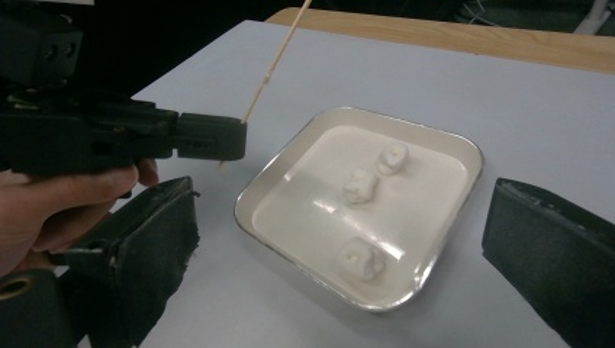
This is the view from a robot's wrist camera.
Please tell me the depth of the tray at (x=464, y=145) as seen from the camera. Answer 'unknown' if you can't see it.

23.4 centimetres.

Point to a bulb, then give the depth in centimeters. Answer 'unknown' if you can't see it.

unknown

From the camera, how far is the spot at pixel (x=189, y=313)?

21.8 centimetres.

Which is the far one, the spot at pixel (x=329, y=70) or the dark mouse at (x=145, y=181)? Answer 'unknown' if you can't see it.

unknown

